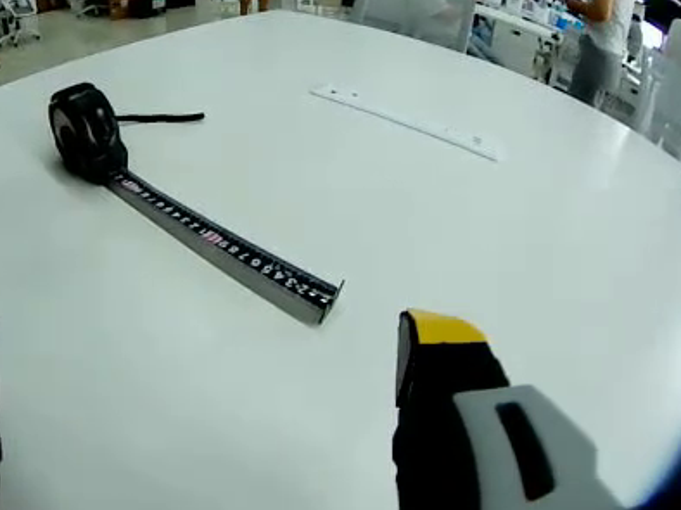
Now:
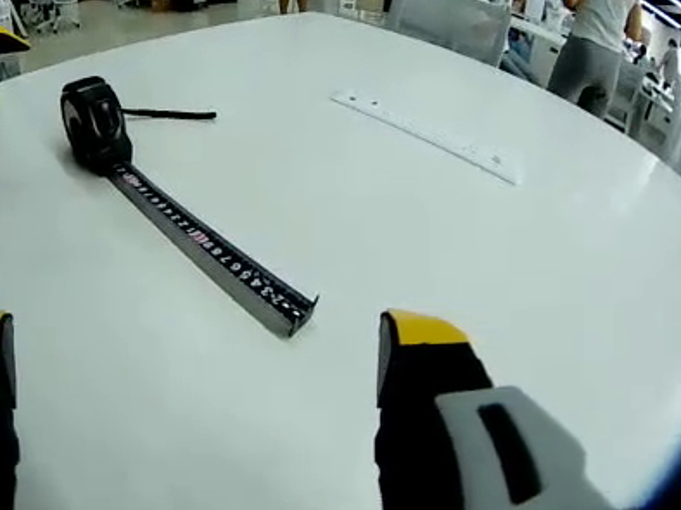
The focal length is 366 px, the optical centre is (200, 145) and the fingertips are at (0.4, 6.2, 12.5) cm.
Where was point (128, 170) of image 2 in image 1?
[126, 176]
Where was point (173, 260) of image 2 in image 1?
[183, 260]
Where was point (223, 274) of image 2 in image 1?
[243, 270]
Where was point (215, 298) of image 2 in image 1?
[229, 294]
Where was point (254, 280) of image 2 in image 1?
[277, 274]
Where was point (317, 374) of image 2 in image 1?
[337, 363]
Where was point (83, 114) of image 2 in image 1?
[77, 122]
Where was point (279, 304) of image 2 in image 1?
[305, 293]
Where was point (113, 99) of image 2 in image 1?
[106, 105]
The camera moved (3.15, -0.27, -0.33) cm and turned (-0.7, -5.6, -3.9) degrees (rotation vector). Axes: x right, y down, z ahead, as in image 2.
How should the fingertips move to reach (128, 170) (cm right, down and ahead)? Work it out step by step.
In image 1: (126, 176)
Lens distortion: small
With the camera's turn undone = (126, 176) rotated by (0.7, 5.6, 3.9) degrees = (161, 167)
Disparity in x = 161 - 128 = 33 px
Pixels from centre = 161 - 200 = -39 px
Depth = (focal length × move right - pixels from centre × move ahead) / disparity = (366 × 3.15 - (-39) × (-0.33)) / 33 = (1152.9 - 12.87) / 33 = 1140.03 / 33 = 34.5 cm
Right of the camera = (x - centre x) × depth / focal length = (128 - 200) × 34.5 / 366 = -6.8 cm
Down from the camera = (y - centre y) × depth / focal length = (170 - 145) × 34.5 / 366 = 2.4 cm
From the fingertips = (right, down, depth) - fingertips = (-6.8, 2.4, 34.5) - (0.4, 6.2, 12.5) = (-7.2, -3.8, 22.0) cm
Between the fingers? no
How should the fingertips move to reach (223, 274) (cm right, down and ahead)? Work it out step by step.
In image 1: (243, 270)
Lens distortion: small
With the camera's turn undone = (243, 270) rotated by (0.7, 5.6, 3.9) degrees = (271, 271)
Disparity in x = 271 - 223 = 48 px
Pixels from centre = 271 - 200 = 71 px
Depth = (focal length × move right - pixels from centre × move ahead) / disparity = (366 × 3.15 - 71 × (-0.33)) / 48 = (1152.9 - (-23.43)) / 48 = 1176.33 / 48 = 24.5 cm
Right of the camera ≈ 1.7 cm
Down from the camera ≈ 9.0 cm
From the fingertips = (right, down, depth) - fingertips = (1.7, 9.0, 24.5) - (0.4, 6.2, 12.5) = (1.3, 2.8, 12.0) cm
Between the fingers? no
